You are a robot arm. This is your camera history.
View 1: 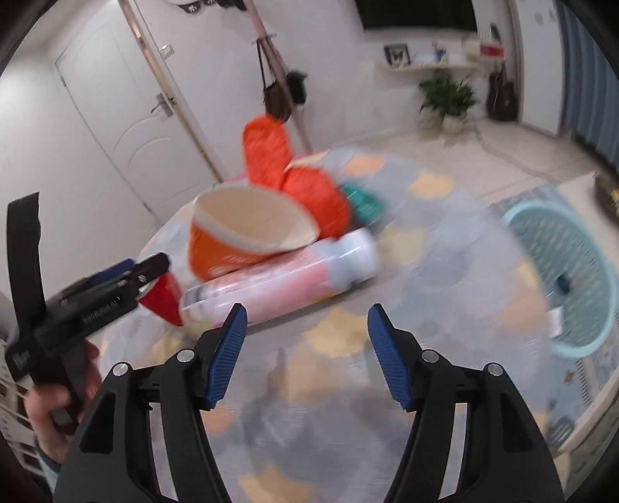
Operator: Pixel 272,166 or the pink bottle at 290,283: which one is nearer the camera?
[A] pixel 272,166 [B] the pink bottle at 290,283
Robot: [B] the pink bottle at 290,283
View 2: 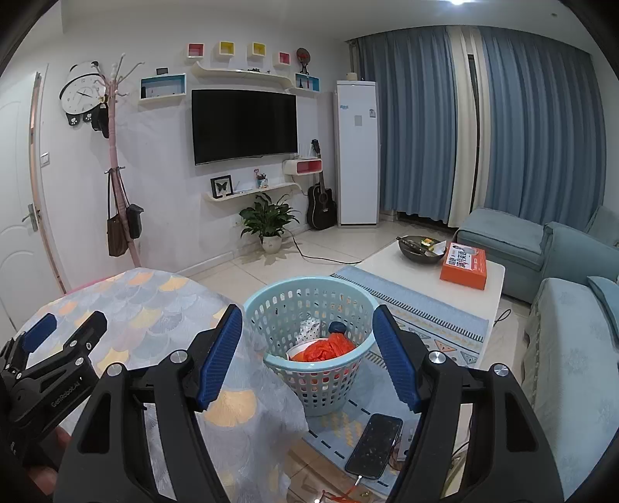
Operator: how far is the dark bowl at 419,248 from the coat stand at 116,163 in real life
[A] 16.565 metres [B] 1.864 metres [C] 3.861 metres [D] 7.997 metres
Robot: [B] 1.864 metres
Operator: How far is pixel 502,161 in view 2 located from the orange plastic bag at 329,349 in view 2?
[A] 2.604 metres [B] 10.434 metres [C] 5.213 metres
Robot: [A] 2.604 metres
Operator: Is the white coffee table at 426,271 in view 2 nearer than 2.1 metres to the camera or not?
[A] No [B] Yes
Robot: [B] Yes
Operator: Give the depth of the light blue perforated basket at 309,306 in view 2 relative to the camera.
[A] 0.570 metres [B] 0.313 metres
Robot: [A] 0.570 metres
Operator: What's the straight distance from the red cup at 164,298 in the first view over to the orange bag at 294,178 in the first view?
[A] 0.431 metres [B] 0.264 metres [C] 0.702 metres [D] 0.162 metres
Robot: [D] 0.162 metres
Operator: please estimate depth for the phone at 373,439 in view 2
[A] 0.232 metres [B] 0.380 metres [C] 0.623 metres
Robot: [B] 0.380 metres
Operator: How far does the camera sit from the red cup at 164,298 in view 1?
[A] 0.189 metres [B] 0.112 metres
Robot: [A] 0.189 metres
